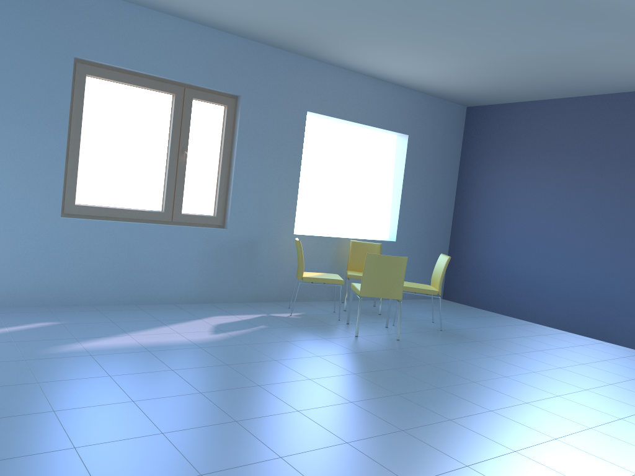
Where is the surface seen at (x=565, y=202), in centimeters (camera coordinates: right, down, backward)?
(267, -38, -592)

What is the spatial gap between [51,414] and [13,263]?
86.5 inches

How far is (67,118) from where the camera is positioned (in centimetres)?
429

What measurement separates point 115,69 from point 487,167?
173 inches

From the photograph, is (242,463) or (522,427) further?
(522,427)

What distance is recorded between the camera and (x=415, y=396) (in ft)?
10.5

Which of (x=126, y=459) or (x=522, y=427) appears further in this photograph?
(x=522, y=427)

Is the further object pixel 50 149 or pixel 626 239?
pixel 626 239

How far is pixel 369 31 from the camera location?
4.50 metres

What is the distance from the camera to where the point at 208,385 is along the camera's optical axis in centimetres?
299

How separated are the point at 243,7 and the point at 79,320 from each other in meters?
2.68

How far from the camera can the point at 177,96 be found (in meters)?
4.85

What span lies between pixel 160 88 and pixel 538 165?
163 inches

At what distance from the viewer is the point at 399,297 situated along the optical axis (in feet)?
15.0

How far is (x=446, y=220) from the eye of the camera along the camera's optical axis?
7064mm

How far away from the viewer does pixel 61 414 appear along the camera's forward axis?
2.42 metres

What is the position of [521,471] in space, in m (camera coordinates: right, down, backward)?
(0.88, 1.01, -2.37)

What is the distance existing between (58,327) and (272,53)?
3133 mm

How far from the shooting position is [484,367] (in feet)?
13.1

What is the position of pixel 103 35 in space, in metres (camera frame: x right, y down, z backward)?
(-1.70, -1.61, -4.38)

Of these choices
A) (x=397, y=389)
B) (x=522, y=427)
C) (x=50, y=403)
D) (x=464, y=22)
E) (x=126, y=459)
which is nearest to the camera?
(x=126, y=459)

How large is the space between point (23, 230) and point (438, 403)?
10.8ft

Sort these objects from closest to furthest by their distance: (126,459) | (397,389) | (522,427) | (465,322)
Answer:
(126,459), (522,427), (397,389), (465,322)
